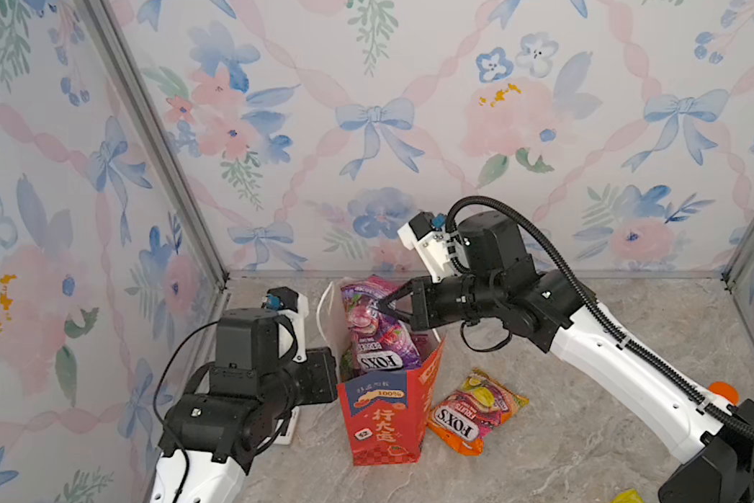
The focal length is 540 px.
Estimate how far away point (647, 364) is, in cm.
53.6
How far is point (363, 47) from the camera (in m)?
0.89
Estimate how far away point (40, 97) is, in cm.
78.0
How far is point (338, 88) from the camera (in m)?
0.94
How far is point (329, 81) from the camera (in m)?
0.93
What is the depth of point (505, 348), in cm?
69.6
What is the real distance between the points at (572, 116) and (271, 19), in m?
0.54
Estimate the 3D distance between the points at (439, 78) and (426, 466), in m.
0.68
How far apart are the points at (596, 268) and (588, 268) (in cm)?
2.2
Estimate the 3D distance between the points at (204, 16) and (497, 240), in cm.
64.1
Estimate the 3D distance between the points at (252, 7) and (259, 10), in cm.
1.2
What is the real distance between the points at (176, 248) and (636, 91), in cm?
93.5
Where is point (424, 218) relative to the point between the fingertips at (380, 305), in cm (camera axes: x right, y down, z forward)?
6.3, -10.9, -5.9
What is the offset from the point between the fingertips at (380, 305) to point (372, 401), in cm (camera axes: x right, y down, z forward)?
-1.8, 14.0, 5.1
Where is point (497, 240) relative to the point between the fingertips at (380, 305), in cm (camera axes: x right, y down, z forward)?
14.7, -6.4, -16.0
